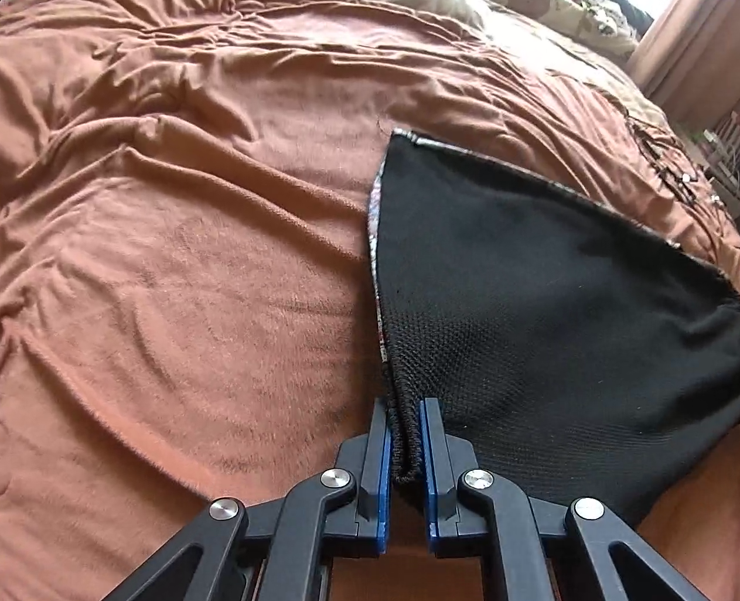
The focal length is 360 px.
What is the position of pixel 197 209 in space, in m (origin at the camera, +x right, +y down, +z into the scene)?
(-0.132, -0.069, 0.245)

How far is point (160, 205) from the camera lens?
0.787 feet

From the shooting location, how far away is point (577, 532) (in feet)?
0.175

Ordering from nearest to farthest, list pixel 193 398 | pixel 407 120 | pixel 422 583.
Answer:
1. pixel 422 583
2. pixel 193 398
3. pixel 407 120

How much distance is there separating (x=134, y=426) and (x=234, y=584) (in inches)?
5.67

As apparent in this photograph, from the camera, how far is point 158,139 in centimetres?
26.2

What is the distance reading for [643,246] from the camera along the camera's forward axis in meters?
0.285

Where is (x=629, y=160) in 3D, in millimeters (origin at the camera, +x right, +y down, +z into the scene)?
(410, -233, 437)

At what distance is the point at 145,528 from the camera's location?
13.3 centimetres

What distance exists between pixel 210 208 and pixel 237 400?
0.147 meters

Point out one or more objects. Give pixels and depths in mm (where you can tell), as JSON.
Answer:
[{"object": "pants", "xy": [546, 318]}, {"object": "brown blanket", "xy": [165, 260], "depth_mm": 218}]

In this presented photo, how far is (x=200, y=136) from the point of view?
264 mm

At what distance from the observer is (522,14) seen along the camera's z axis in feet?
3.185

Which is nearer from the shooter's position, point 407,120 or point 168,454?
point 168,454

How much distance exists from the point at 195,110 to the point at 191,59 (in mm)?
109

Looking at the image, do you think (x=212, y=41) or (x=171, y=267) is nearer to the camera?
(x=171, y=267)

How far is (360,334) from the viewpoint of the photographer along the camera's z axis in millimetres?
218

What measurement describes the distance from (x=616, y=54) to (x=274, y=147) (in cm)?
159.4
